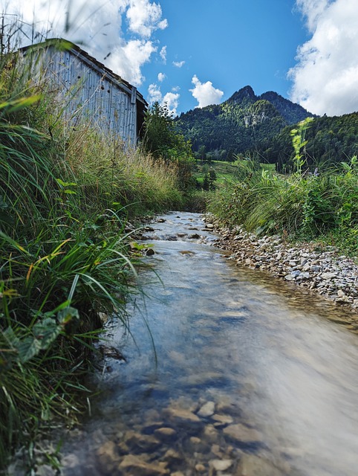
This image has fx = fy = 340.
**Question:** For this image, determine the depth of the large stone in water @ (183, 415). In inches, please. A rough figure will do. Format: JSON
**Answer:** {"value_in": 39}

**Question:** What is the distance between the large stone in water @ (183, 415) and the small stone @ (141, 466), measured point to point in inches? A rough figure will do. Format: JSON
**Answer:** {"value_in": 7}

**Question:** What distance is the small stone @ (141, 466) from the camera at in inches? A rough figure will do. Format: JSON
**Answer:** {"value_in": 35}

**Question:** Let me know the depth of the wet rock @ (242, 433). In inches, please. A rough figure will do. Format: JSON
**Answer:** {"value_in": 38}

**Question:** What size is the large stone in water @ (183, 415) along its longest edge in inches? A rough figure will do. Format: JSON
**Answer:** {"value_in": 4}

